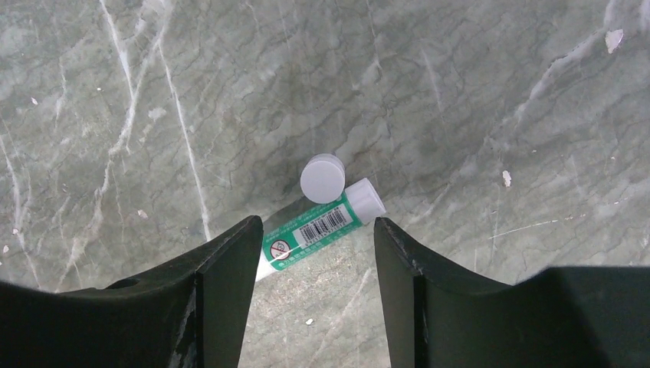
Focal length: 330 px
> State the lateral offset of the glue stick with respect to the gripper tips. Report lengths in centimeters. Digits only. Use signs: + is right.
+1.0
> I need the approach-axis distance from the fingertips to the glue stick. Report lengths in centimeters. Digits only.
0.6
